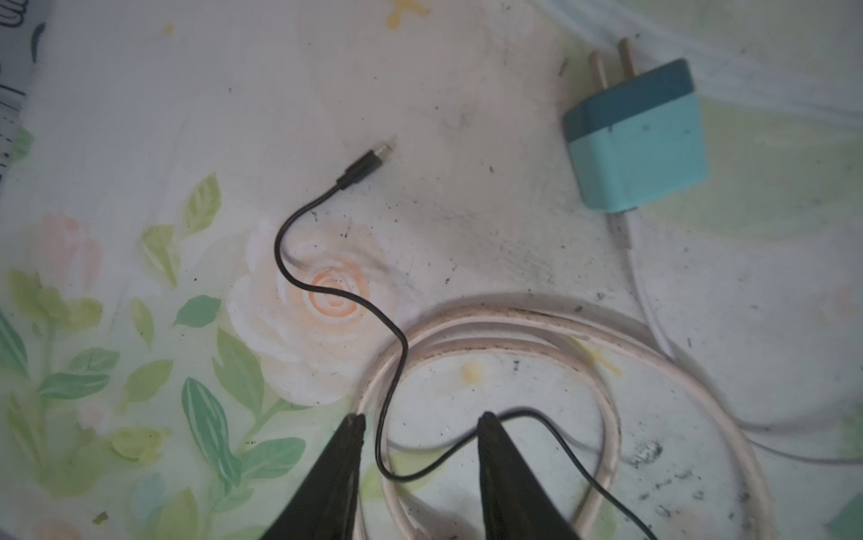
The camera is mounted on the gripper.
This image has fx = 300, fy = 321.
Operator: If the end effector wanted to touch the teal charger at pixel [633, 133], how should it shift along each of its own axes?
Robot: 3.3 in to the right, then 3.0 in up, then 2.5 in forward
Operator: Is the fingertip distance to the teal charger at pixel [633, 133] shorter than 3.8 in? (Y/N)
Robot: N
